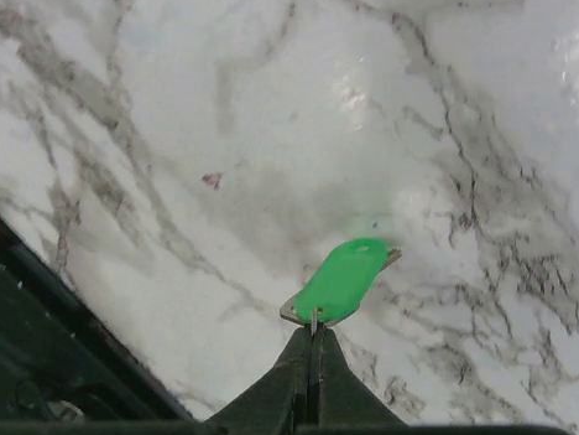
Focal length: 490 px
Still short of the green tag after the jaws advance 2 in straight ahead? nope
